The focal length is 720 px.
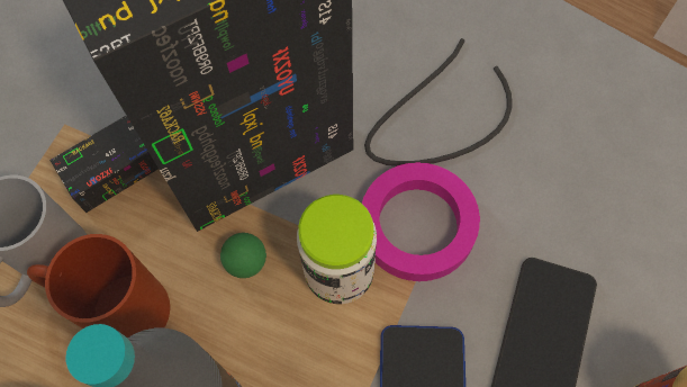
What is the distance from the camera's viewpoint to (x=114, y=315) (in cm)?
56.0

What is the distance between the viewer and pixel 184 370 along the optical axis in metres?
0.439

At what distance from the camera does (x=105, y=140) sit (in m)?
0.698

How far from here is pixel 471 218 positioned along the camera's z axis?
677 millimetres

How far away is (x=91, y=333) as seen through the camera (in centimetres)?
36.1

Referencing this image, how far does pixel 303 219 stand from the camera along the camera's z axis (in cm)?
57.5

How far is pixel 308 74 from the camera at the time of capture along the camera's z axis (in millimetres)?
565

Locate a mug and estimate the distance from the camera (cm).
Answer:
(10, 223), 66.4 cm

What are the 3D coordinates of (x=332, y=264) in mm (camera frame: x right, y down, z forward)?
(-9, 56, 562)

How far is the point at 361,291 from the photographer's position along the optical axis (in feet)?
2.145

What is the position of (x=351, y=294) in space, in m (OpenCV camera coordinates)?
(0.007, 0.090, 0.641)
